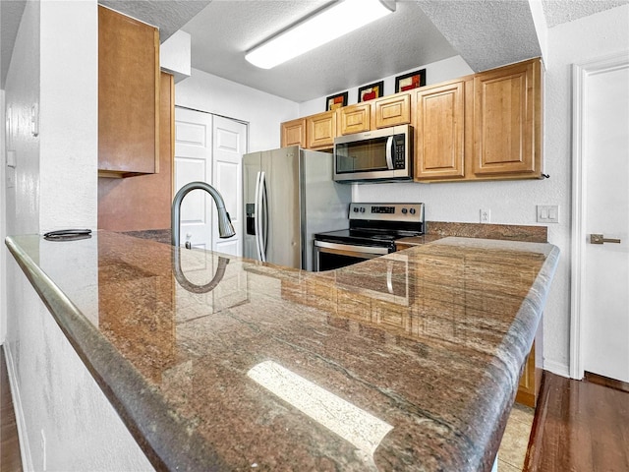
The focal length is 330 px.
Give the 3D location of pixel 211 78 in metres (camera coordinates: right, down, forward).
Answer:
(-1.02, -1.57, 3.30)

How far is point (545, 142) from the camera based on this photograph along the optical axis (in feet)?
7.82

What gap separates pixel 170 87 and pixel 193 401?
2537 mm

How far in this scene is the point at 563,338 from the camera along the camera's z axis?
2.35 m

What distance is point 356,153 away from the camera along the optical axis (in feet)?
10.2

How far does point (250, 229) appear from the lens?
350 centimetres

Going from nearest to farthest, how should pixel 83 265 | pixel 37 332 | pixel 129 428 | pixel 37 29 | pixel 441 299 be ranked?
pixel 129 428 → pixel 441 299 → pixel 83 265 → pixel 37 332 → pixel 37 29

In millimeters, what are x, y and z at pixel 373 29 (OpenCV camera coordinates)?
(434, -1509, 2426)

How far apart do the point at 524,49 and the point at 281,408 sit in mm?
2592

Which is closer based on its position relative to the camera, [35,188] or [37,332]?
[37,332]

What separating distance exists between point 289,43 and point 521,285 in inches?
94.6

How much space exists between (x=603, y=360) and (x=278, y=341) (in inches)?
111

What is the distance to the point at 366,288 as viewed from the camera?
662mm

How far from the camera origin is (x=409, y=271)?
0.85m

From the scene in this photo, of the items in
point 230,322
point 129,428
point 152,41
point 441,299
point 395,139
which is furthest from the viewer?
point 395,139

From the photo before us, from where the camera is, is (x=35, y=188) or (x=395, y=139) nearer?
(x=35, y=188)

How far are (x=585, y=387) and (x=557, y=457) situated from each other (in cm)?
86

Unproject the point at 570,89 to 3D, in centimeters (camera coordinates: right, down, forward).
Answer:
(176, -100, 228)

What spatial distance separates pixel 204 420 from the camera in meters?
0.25

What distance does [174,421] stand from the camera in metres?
0.25

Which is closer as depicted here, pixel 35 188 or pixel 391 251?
pixel 35 188

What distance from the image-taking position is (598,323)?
2.26 m

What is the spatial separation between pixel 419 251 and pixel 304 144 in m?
2.64
